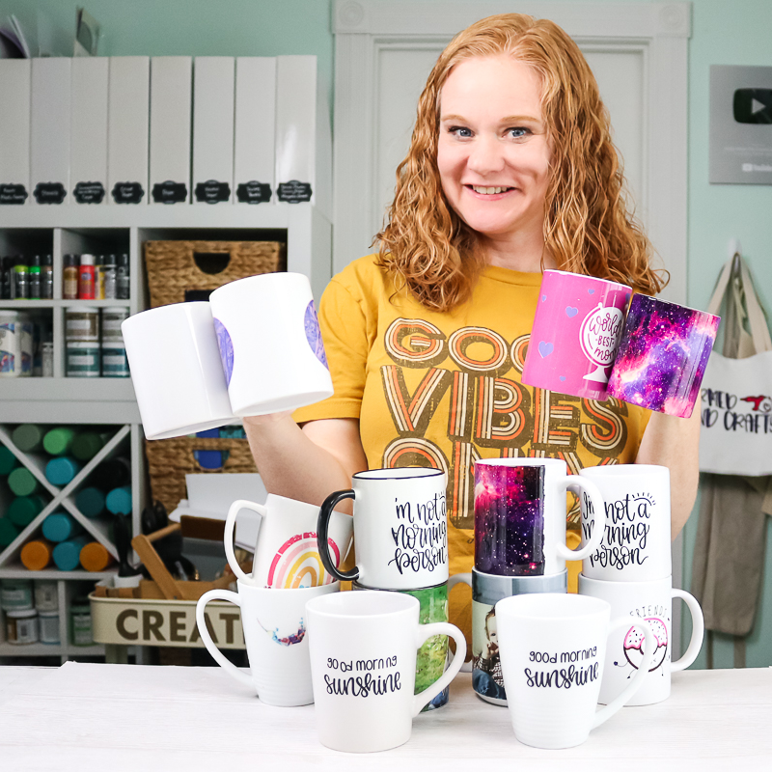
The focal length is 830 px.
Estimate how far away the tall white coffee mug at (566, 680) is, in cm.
56.5
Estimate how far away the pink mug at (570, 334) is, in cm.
73.7
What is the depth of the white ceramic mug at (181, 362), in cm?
65.8
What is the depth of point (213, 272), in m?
1.99
